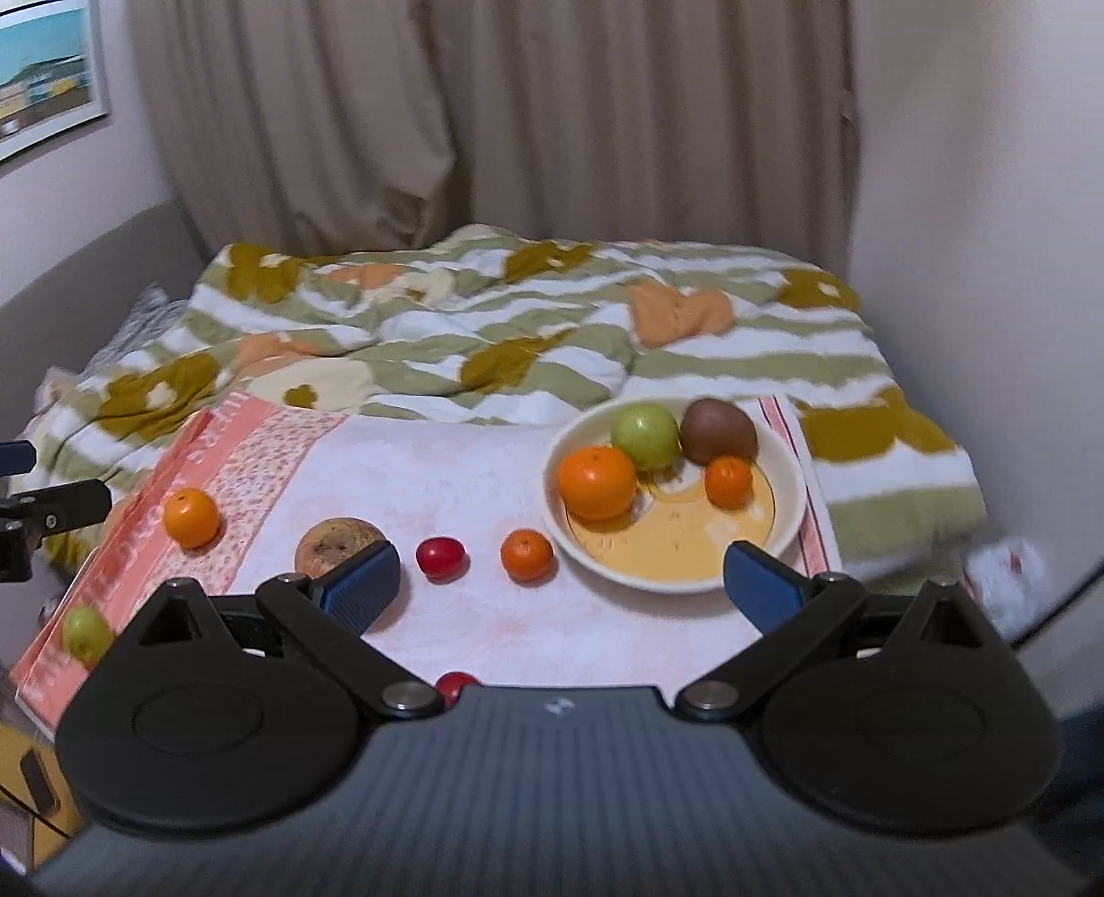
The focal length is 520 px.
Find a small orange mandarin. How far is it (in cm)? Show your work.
Position in the image: (528, 554)
Edge pixels: (500, 556), (553, 556)
Size in the image = 553 - 500 = 53 px
True size ≈ 3.6 cm
Distance from the camera = focal length × true size / size in the image = 520 × 3.6 / 53 = 35.3 cm
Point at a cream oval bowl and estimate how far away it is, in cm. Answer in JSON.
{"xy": [786, 511], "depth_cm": 34.6}
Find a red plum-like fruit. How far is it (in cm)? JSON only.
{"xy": [441, 557], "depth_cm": 34.8}
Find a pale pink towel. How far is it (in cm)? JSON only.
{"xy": [484, 484], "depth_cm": 42.7}
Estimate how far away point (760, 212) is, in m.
1.35
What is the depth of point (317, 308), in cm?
106.5
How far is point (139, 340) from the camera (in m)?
1.07
